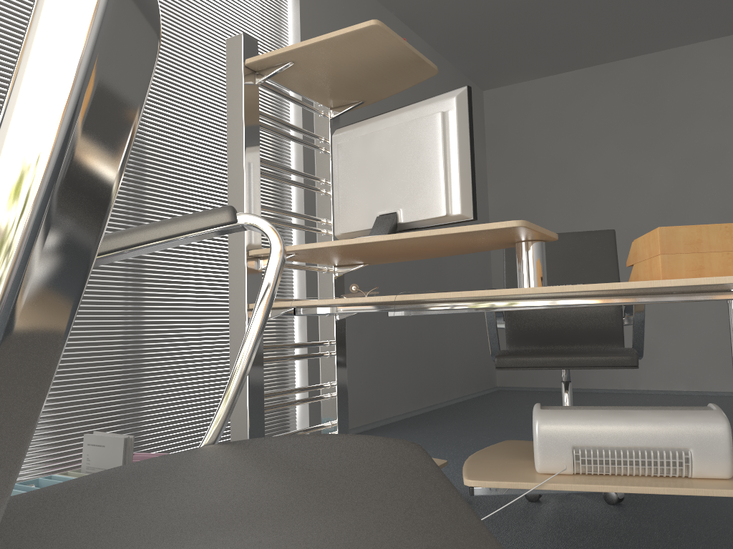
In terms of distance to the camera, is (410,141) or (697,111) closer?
(410,141)

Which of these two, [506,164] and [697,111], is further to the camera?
[506,164]

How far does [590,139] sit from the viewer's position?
585 cm

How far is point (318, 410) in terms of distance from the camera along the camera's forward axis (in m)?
3.62

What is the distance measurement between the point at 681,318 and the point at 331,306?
14.8 feet

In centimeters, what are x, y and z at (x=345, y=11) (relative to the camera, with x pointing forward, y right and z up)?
(417, -14, 173)

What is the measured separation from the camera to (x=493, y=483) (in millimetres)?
1496

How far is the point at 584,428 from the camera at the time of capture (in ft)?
4.94

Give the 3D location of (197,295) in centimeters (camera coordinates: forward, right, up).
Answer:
(296, -79, -10)

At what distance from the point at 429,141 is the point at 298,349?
207cm

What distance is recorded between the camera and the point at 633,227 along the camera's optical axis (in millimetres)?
5621

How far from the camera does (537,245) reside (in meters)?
1.72

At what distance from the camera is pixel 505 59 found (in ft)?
18.6

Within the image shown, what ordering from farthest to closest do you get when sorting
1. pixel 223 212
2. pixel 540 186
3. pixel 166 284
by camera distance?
pixel 540 186 > pixel 166 284 > pixel 223 212

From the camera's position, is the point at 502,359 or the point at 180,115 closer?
the point at 502,359

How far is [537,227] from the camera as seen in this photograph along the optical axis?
156 cm

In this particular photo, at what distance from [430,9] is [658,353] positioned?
342 centimetres

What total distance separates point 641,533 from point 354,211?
4.31ft

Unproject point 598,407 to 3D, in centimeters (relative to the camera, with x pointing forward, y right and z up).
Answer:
(159, 58, -33)

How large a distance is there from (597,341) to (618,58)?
13.1 feet

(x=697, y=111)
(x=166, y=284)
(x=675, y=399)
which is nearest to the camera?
(x=166, y=284)

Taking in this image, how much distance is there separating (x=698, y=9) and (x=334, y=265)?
166 inches

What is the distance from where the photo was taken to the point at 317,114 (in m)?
2.33
